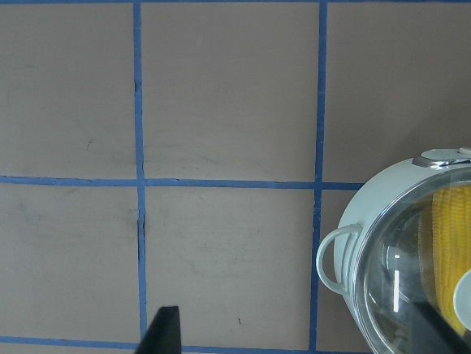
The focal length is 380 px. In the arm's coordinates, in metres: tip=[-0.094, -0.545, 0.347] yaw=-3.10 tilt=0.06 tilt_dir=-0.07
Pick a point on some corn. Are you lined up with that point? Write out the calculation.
Corn: at (457, 209)
Spot straight below the gripper: (286, 195)
Gap right in the picture ≈ 0.183 m
Gap up in the picture ≈ -0.003 m
Picture right, in the arm's axes = (cos(yaw), sin(yaw)) = (cos(-3.10), sin(-3.10)) = (-0.999, -0.042)
Picture up, in the arm's axes = (-sin(yaw), cos(yaw)) = (0.042, -0.999)
Move = gap right × picture right + gap up × picture up = 0.183 × (-0.999, -0.042) + (-0.003) × (0.042, -0.999) = (-0.183, -0.005) m
Goal = tip + move = (-0.094, -0.545) + (-0.183, -0.005) = (-0.277, -0.550) m
Distance to move = √((-0.183)² + (-0.005)²) = 0.183 m
Lined up (within 0.02 m)? 0.183 ≥ 0.02, so no
